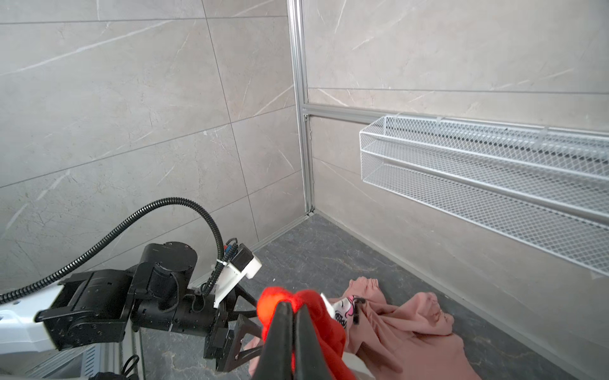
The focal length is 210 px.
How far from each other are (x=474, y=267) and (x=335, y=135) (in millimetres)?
517

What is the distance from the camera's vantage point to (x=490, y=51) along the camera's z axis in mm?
373

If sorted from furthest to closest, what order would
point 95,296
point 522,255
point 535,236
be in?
point 522,255 > point 535,236 > point 95,296

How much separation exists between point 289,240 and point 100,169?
599 mm

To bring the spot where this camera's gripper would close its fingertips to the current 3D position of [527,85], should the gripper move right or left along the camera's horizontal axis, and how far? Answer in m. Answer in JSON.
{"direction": "right", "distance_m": 0.394}

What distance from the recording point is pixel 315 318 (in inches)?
3.70

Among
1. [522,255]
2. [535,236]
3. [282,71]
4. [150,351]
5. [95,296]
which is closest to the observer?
[95,296]

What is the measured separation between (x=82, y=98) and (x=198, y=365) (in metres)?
0.63

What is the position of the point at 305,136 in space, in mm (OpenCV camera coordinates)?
(54, -198, 844)

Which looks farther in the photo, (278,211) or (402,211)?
(278,211)

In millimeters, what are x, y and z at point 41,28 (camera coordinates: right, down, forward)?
(-483, -293, 408)

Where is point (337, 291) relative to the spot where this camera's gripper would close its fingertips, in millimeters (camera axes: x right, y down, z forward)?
(134, 229, 529)

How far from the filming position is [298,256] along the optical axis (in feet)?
2.46

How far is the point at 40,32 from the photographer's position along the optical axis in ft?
1.34

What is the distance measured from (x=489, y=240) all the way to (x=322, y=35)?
67.0 centimetres

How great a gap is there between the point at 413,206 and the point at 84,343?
702 millimetres

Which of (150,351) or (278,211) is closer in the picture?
(150,351)

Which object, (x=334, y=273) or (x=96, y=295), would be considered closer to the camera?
(x=96, y=295)

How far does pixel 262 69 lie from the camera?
0.68 m

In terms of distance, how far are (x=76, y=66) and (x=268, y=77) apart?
1.537 feet

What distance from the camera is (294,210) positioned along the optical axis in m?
0.97

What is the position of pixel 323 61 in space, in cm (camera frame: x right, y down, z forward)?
(9.8, -37.9, 66.9)

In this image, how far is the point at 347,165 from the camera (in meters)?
0.75

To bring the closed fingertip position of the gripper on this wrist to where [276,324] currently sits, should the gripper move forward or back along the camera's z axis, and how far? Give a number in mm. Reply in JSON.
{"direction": "back", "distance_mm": 17}

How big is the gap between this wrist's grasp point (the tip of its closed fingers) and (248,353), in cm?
29.0

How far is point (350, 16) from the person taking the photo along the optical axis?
548 millimetres

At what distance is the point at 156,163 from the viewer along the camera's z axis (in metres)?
0.59
